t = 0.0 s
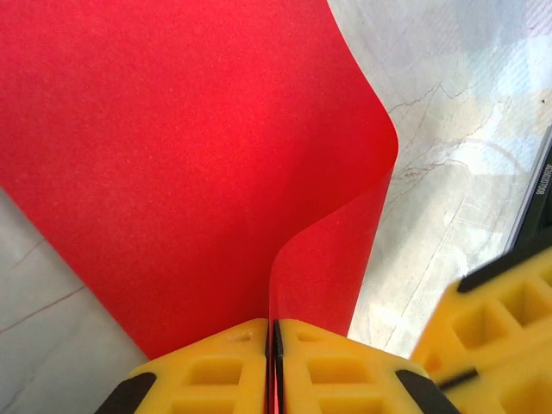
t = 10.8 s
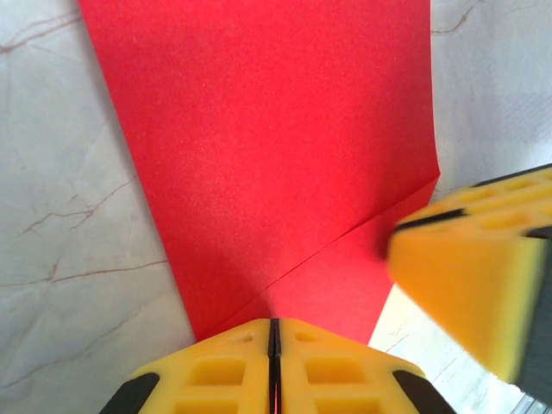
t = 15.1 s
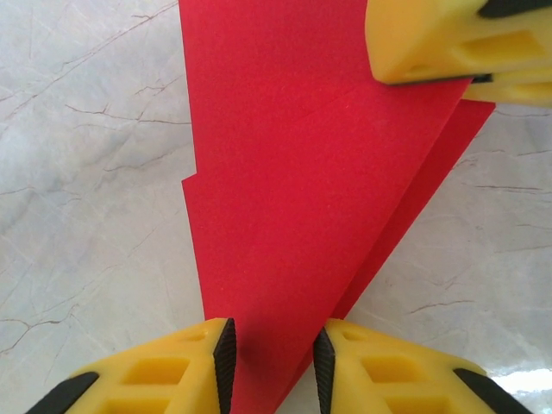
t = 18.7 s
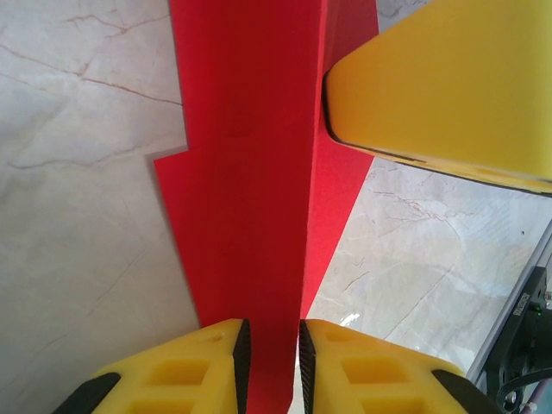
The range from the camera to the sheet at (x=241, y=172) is 8.3 cm.
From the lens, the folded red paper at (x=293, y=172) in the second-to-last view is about 10.1 cm away.
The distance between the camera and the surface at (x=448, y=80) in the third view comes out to 6.9 cm.
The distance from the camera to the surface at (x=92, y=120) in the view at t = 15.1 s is 12.4 cm.
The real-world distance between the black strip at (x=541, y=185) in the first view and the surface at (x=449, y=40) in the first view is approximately 23.4 cm.
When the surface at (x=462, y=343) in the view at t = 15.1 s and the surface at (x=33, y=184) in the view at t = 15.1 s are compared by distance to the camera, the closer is the surface at (x=462, y=343) in the view at t = 15.1 s.
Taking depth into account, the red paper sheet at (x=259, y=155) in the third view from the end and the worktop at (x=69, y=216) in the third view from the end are 4.2 cm apart.
